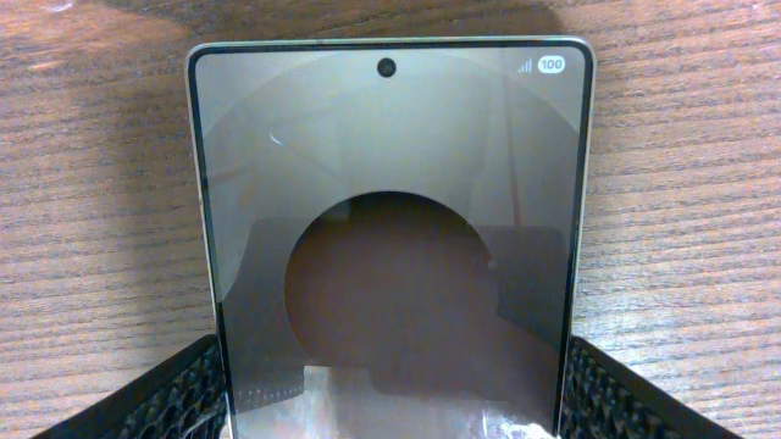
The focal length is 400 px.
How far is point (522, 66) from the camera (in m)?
0.077
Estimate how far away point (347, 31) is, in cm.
8.2
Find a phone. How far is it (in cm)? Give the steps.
Pixel: (392, 150)
Edges: (205, 237), (579, 237)
Apparent size = 579 - 205 = 374 px
True size ≈ 8.1 cm
Distance from the camera = focal length × true size / apparent size = 400 × 8.1 / 374 = 8.7 cm
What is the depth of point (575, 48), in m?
0.077
